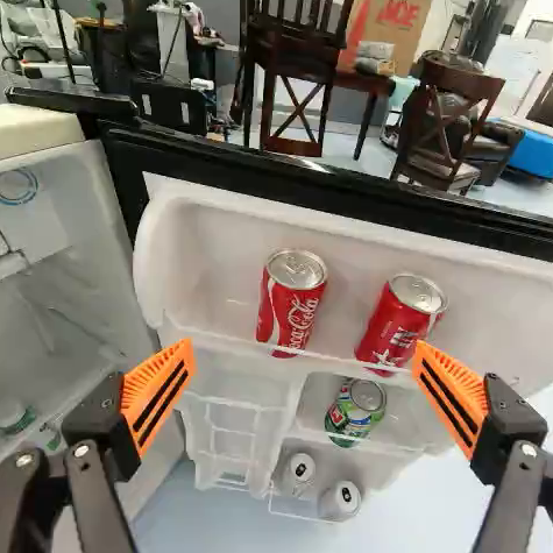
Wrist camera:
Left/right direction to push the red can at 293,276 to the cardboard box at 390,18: right.
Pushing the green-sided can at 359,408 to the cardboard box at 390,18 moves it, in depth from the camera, farther
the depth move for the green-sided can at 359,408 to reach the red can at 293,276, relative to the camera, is closer
